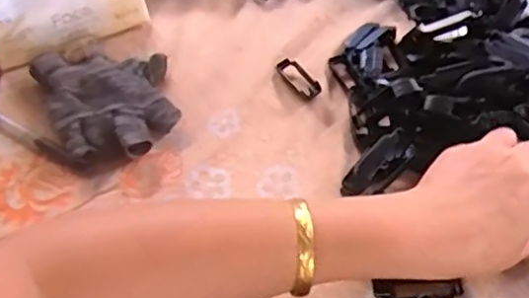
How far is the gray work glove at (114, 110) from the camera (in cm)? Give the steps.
Edge pixels: (46, 112), (181, 113)
Physical size ~ 10.8 cm
Size in pixels = sqrt((181 - 46)**2 + (113 - 112)**2) = 135 px
Focal length ~ 610 px
Depth = focal length * physical size / size in pixels = 610 * 10.8 / 135 = 48.8 cm
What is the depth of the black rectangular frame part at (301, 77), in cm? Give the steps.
Edge pixels: (279, 61), (316, 97)
Physical size ~ 4.4 cm
Size in pixels = sqrt((316 - 279)**2 + (97 - 61)**2) = 52 px
Depth = focal length * physical size / size in pixels = 610 * 4.4 / 52 = 51.6 cm
